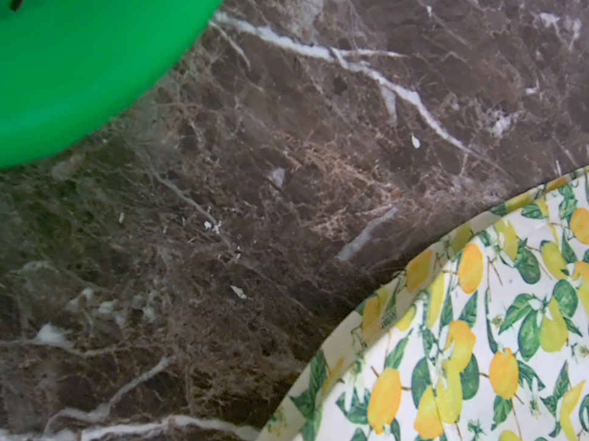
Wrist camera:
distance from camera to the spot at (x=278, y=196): 177 mm
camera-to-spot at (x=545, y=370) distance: 232 mm
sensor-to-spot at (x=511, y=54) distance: 273 mm
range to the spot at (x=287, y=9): 196 mm
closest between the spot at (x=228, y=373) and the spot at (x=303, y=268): The spot at (x=228, y=373)
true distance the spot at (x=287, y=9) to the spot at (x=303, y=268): 111 mm
